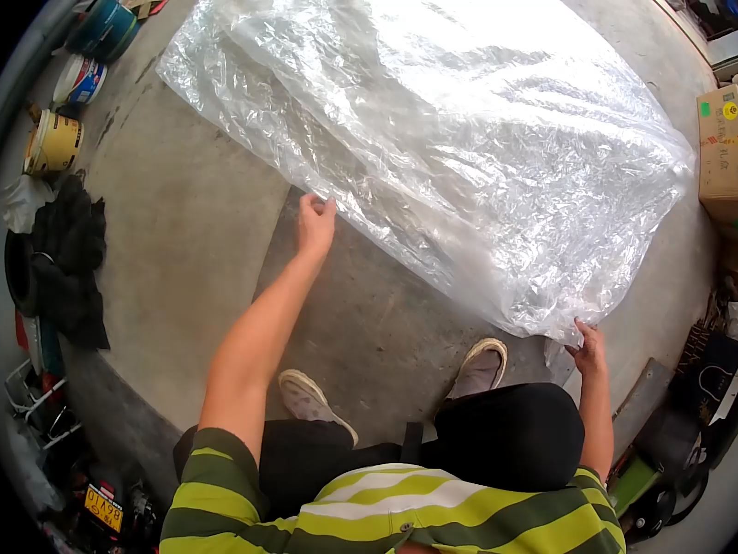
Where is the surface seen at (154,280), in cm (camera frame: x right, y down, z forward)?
(-68.7, 1.5, 71.2)

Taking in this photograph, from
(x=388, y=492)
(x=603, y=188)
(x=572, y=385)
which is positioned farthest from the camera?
(x=572, y=385)

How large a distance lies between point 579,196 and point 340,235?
22.89 inches

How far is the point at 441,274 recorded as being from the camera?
1.881 feet

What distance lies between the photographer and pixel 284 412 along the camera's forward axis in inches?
27.53

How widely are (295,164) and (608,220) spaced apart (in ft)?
2.540

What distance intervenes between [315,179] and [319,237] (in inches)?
6.97

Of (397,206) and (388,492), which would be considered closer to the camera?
(388,492)

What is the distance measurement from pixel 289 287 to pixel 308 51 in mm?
571

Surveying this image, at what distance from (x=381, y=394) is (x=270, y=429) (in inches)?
11.53

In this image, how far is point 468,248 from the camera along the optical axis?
1.844 feet

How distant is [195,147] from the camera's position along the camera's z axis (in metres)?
0.614

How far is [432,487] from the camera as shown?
0.253 m

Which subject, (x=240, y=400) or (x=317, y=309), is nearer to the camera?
(x=240, y=400)

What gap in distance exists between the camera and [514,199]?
0.534 metres

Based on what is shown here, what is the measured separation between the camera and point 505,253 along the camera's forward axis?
0.556m

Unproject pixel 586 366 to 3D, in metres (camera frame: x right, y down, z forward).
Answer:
(0.420, 0.180, 0.409)

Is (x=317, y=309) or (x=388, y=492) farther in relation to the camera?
(x=317, y=309)

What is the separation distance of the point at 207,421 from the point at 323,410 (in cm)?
42.1

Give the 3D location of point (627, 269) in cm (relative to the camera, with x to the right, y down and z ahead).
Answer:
(61.9, -1.4, 46.8)

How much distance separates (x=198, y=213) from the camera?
644 millimetres

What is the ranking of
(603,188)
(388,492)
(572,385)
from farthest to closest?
(572,385) > (603,188) > (388,492)

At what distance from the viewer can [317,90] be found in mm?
520
